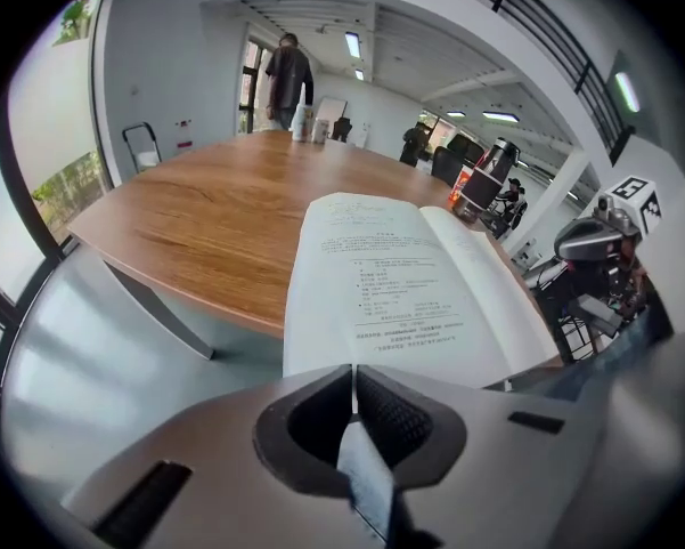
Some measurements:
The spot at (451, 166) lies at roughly 1147mm from the camera.
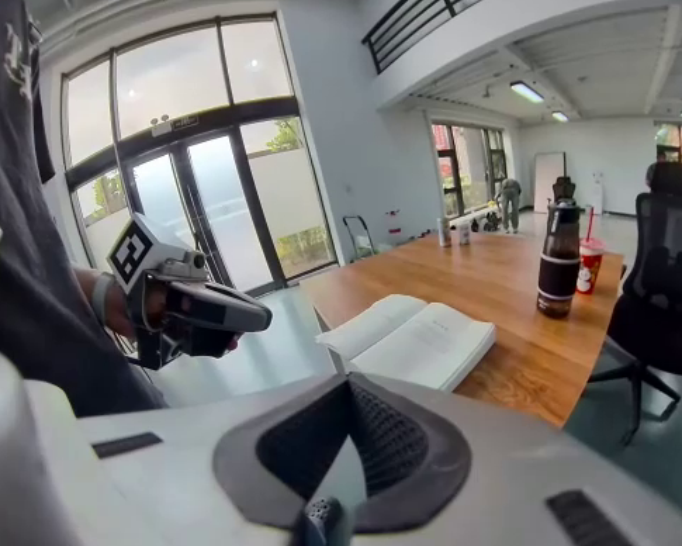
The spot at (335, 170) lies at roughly 2902mm from the camera.
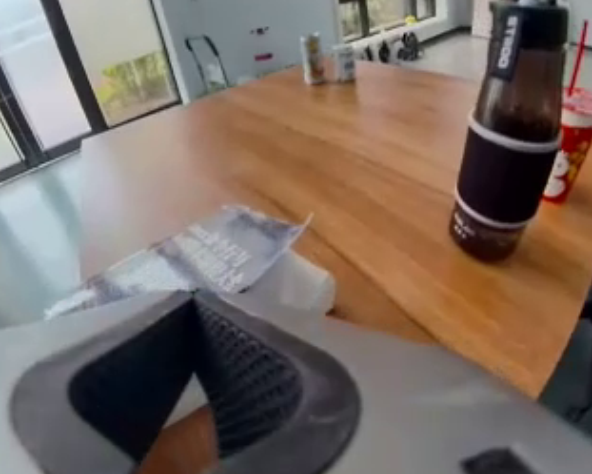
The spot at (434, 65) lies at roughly 3456mm from the camera.
